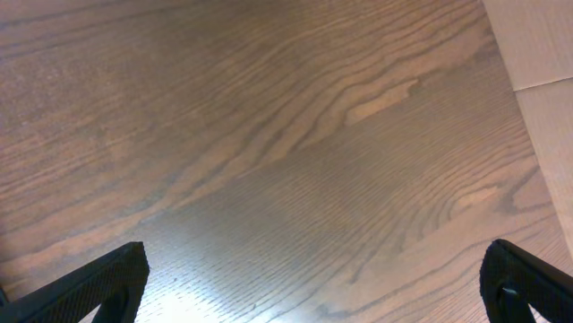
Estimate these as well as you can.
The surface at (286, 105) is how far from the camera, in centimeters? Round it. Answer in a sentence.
From the lens, the surface at (286, 105) is about 34 cm away.
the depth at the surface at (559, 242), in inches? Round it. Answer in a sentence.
The camera is separated from the surface at (559, 242) by 18 in.
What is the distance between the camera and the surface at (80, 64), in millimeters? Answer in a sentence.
The z-distance from the camera to the surface at (80, 64) is 283 mm.
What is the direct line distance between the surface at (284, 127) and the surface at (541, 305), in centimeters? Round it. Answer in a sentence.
The actual distance between the surface at (284, 127) and the surface at (541, 305) is close to 29 cm.
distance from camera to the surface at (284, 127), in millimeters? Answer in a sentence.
The distance between the lens and the surface at (284, 127) is 337 mm.
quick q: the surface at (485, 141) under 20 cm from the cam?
no
